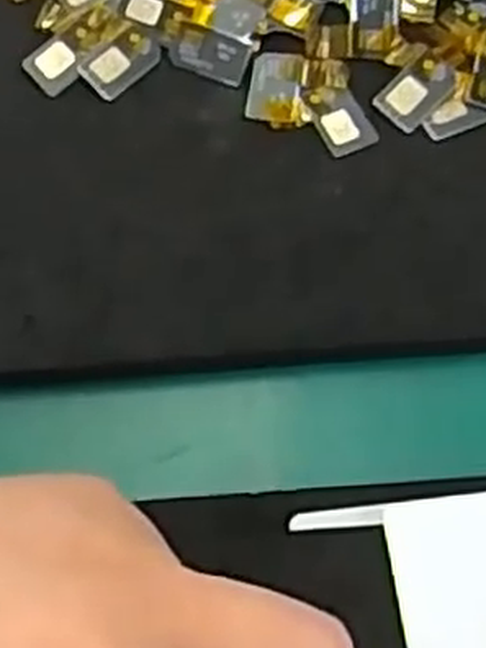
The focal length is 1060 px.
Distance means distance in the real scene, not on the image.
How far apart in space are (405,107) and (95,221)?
0.330 ft

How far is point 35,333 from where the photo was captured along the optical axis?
293 millimetres

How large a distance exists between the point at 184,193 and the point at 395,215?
62mm

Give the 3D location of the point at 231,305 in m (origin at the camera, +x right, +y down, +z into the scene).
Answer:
(-0.003, -0.006, 0.294)

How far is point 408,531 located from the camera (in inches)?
10.21

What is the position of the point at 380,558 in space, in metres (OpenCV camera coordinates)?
(0.032, 0.054, 0.260)

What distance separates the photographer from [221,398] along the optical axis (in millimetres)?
305

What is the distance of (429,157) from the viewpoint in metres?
0.32

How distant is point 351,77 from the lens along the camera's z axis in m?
0.33

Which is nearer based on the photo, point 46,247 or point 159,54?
point 46,247

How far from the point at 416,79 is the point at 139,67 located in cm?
8.6

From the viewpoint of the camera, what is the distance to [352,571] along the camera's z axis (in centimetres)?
26.0

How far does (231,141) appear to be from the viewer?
0.32m

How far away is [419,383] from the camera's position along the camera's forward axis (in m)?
0.31

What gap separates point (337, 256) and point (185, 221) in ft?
0.15

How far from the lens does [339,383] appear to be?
0.31 metres

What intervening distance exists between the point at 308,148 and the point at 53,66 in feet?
0.28

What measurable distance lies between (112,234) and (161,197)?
0.062 feet

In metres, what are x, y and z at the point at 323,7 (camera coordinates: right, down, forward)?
(0.026, -0.102, 0.332)
